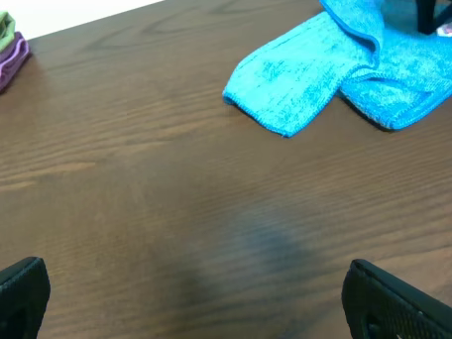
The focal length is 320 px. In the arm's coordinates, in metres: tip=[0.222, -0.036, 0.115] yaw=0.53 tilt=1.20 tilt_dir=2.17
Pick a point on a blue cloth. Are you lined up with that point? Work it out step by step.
Blue cloth: pixel (356, 52)
Where the gripper would land if lowered straight down: below the picture
Error right in the picture ≈ 0.154 m
Error up in the picture ≈ 0.273 m
Picture right, in the arm's axes = (cos(yaw), sin(yaw)) = (cos(0.53), sin(0.53)) = (0.863, 0.506)
Picture up, in the arm's axes = (-sin(yaw), cos(yaw)) = (-0.506, 0.863)
Move = error right · picture right + error up · picture up = 0.154 · (0.863, 0.506) + 0.273 · (-0.506, 0.863) = (-0.005, 0.314) m
New position = tip + move = (0.222, -0.036) + (-0.005, 0.314) = (0.217, 0.278) m
Length of the move = √((-0.005)² + 0.314²) = 0.314 m
Lined up (within 0.02 m)? 0.314 ≥ 0.02, so no
